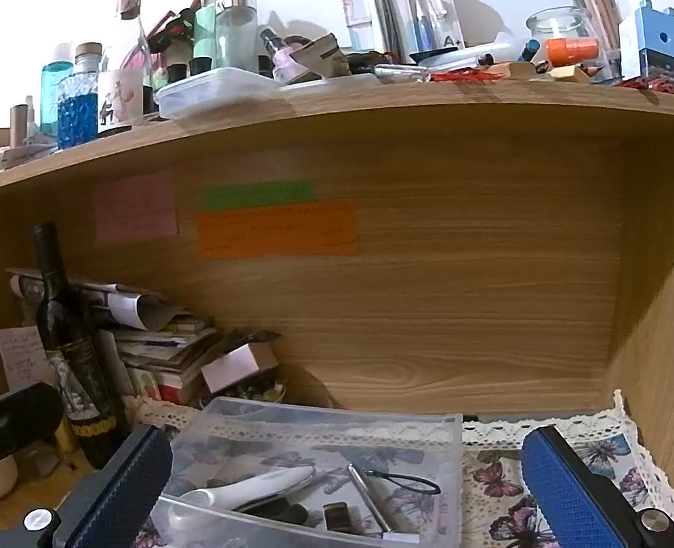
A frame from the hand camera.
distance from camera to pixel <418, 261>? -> 47.2 cm.
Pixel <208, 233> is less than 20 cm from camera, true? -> No.
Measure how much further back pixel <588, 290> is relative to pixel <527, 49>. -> 21.9 cm.
